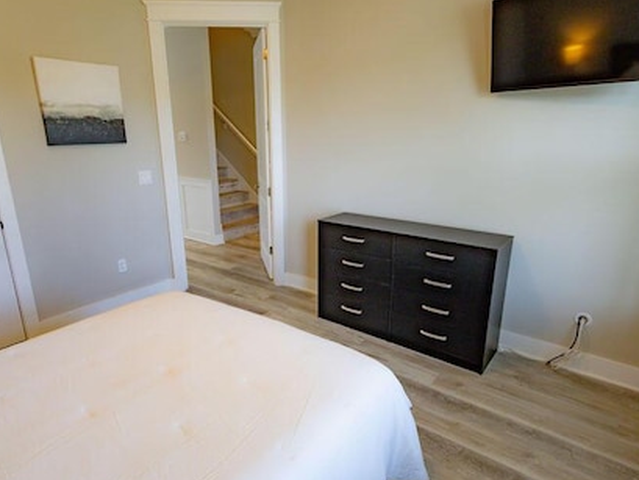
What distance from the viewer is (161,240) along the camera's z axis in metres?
3.50

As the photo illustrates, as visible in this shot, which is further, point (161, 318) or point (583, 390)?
point (583, 390)

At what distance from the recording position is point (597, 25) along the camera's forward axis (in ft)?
6.68

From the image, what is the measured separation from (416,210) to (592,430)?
5.27 feet

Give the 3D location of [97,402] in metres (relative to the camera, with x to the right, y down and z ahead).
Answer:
(-0.70, 0.51, 1.18)

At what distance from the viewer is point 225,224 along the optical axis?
5541 millimetres

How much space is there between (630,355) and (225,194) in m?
4.82

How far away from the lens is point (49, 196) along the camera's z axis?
2.69 metres

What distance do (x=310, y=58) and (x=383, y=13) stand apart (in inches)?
25.8

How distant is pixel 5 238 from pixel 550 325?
3505 millimetres

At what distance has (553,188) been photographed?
2461 mm

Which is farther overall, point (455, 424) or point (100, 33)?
point (100, 33)

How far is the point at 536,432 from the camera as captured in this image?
6.61 feet

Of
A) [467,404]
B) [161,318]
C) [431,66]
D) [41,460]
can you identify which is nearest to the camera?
[41,460]

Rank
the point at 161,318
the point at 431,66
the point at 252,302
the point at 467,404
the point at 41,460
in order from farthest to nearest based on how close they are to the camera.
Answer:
the point at 252,302 → the point at 431,66 → the point at 467,404 → the point at 161,318 → the point at 41,460

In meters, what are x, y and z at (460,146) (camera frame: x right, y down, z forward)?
(0.87, -0.59, 2.73)

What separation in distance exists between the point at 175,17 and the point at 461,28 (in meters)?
2.09

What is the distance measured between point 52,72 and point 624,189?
347 cm

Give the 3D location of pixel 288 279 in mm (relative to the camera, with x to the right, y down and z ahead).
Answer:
(-325, 385, 3855)

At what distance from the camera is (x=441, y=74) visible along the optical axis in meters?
2.72

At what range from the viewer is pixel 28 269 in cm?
261

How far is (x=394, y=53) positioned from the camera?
114 inches
